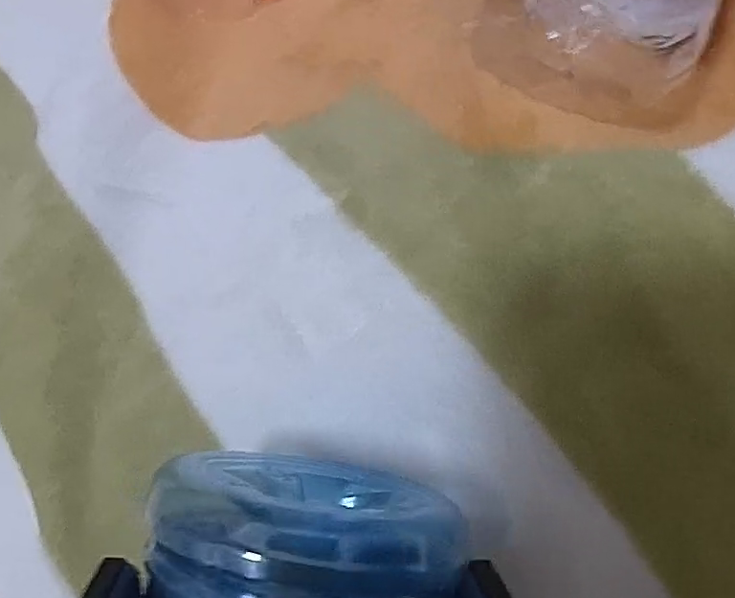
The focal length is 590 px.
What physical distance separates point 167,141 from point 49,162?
0.213 ft

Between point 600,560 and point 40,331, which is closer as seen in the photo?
point 600,560

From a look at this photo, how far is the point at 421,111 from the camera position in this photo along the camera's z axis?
0.519 ft

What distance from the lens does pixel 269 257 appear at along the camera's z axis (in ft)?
0.538

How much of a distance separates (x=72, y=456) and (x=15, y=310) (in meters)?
0.069

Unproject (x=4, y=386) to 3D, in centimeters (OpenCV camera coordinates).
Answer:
(-13.6, 2.8, 19.1)

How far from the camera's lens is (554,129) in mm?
140

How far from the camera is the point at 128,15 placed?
223 millimetres

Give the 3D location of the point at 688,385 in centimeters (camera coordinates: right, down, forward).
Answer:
(7.0, 1.5, 11.4)

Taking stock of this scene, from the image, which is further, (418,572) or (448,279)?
(448,279)

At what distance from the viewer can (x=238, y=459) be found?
0.377 ft

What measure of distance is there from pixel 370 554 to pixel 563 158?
10.2cm

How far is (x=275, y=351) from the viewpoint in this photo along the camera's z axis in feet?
0.505

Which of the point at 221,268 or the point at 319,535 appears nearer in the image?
the point at 319,535

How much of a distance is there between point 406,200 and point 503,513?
0.080 metres

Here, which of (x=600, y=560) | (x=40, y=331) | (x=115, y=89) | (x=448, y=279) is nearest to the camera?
(x=600, y=560)

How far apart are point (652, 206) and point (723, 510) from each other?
0.069 meters

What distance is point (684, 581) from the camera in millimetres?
102

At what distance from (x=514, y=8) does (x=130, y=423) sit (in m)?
0.165

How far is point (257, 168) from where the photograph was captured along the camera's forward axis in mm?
176

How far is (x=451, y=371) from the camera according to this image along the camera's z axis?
0.134 m

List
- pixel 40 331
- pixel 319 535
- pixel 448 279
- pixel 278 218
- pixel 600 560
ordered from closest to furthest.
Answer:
pixel 319 535 < pixel 600 560 < pixel 448 279 < pixel 278 218 < pixel 40 331

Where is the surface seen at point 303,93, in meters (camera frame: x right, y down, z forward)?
(-0.018, -0.066, 0.179)
